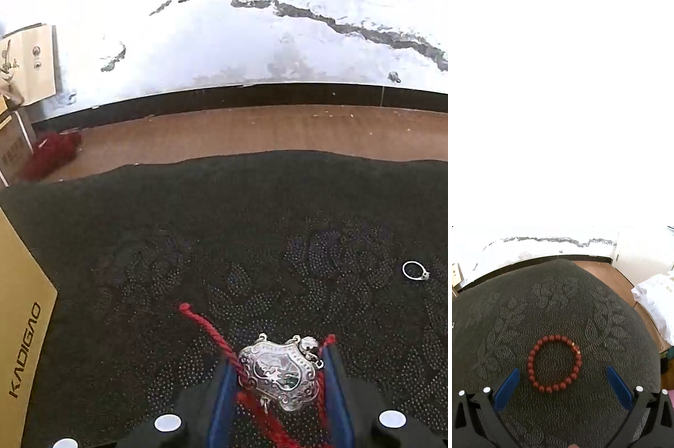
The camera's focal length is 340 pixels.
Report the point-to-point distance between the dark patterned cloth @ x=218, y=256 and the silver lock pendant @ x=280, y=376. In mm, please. 165
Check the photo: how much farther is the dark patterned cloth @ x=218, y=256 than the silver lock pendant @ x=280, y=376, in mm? 162
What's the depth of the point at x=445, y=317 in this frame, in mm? 201
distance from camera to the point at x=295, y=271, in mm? 249
